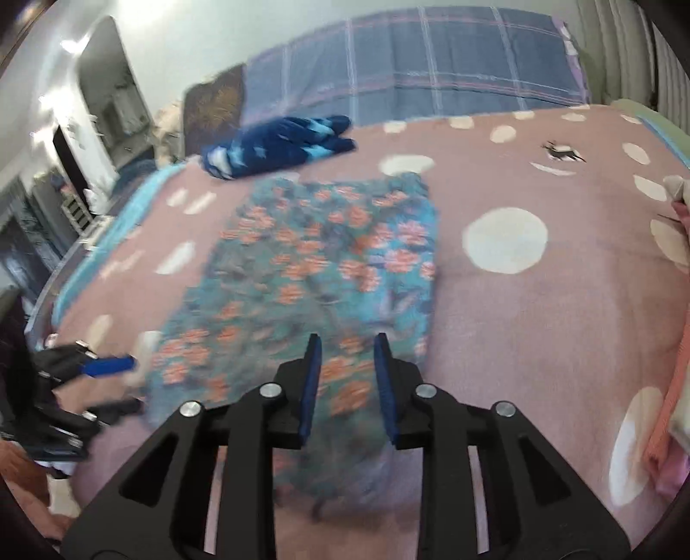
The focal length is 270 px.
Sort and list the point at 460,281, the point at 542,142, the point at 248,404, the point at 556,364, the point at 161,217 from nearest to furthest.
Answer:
the point at 248,404, the point at 556,364, the point at 460,281, the point at 542,142, the point at 161,217

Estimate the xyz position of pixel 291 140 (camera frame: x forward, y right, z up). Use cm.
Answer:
(39.7, -9.1, 22.3)

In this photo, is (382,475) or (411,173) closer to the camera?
(382,475)

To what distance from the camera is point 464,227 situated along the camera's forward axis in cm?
19.6

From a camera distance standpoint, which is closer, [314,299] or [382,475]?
[382,475]

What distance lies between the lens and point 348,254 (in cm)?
20.9

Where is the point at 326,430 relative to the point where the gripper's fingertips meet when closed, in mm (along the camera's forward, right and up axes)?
(-14, -11, -42)

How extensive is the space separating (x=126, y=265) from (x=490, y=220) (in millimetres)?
587

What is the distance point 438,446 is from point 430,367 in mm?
88

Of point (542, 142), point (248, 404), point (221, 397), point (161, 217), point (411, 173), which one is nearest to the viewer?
point (248, 404)

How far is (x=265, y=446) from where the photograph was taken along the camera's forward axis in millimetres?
56

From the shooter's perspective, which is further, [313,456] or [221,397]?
[221,397]

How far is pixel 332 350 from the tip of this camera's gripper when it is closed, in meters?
0.022

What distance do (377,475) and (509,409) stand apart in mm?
79

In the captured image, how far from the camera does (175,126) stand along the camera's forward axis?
3.534 ft

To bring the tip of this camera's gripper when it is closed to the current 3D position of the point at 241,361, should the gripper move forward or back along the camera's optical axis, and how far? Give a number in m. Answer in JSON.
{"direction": "forward", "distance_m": 0.030}

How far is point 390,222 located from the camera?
218 mm

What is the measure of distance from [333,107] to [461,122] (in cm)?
47.8

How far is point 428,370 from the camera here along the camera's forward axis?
13.7cm

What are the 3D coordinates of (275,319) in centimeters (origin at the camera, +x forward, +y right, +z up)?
(17.9, -4.9, -3.2)

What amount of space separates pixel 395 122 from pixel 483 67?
1.390ft

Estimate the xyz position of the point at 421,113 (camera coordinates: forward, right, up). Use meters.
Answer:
(0.732, 0.248, 0.525)

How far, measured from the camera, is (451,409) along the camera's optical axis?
0.066m

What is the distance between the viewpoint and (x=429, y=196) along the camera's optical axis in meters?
0.241

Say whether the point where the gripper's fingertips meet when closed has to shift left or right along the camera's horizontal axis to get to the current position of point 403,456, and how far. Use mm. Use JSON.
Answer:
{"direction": "right", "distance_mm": 28}

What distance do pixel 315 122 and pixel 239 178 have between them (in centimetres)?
18.9

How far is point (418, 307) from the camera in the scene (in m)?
0.153
